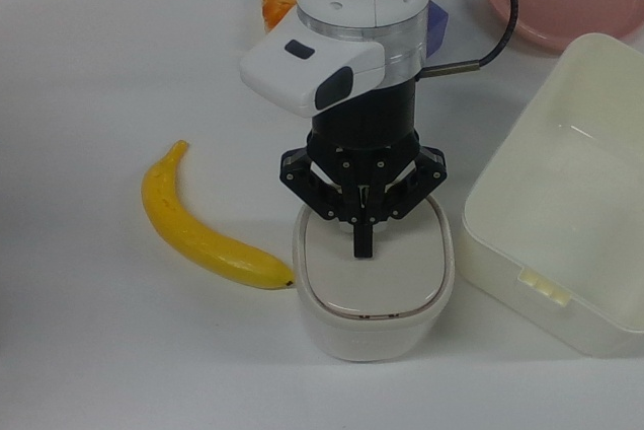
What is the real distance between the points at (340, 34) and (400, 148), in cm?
12.3
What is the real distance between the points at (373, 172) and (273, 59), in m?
0.135
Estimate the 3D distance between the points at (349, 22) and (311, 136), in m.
0.132
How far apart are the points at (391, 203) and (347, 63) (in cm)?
17.0
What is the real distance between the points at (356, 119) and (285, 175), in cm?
9.0
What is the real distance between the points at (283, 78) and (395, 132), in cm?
10.6
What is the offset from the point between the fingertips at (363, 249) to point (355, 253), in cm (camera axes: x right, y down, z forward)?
-0.6, 0.2, -1.2
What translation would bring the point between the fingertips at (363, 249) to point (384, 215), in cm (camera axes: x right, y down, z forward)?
1.6, -3.0, -3.3
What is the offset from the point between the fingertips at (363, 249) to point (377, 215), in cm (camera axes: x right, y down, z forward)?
1.0, -3.0, -3.9
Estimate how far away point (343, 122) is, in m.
0.621
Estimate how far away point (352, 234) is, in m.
0.723
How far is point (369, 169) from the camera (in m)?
0.676
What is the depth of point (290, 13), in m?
0.600
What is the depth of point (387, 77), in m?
0.591
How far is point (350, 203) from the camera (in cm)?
69.0
